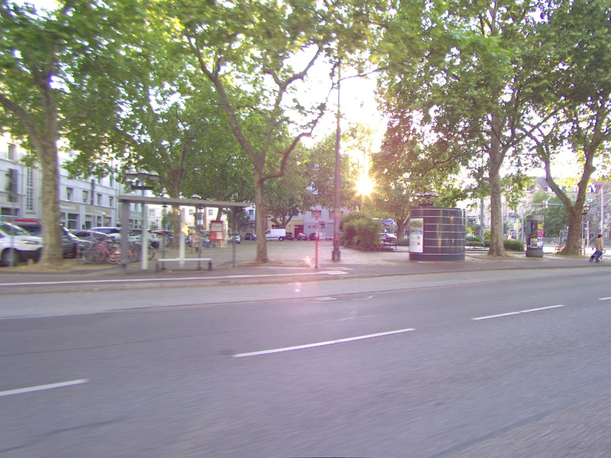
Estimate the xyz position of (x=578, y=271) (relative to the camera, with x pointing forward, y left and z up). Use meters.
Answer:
(15.71, -12.00, -1.80)

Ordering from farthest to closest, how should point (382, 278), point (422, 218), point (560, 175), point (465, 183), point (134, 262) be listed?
1. point (560, 175)
2. point (465, 183)
3. point (422, 218)
4. point (134, 262)
5. point (382, 278)

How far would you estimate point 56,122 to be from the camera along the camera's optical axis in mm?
15052

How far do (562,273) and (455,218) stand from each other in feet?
18.0

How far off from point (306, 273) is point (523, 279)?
7744mm

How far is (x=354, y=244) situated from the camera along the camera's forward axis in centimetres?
2979

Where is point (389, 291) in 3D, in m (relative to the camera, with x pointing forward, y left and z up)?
(10.37, -2.36, -1.68)

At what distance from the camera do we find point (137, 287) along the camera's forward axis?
1076cm

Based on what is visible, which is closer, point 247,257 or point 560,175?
point 247,257

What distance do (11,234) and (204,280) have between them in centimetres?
887

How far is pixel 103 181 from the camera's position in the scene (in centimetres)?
5917

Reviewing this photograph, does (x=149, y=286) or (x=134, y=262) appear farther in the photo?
(x=134, y=262)

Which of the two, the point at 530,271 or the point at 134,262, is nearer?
the point at 530,271

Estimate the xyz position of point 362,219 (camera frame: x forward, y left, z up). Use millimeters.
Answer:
(33613, -5175, 808)

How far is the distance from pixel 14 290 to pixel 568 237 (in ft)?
104

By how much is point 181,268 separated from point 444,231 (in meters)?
12.6

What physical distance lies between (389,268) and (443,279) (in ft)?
9.74

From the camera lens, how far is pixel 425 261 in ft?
60.4

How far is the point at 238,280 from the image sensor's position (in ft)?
40.4

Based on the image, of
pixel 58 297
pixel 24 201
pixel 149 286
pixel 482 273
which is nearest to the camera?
pixel 58 297

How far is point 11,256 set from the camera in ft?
50.0

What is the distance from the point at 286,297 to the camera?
31.3 ft

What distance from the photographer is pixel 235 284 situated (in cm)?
1170
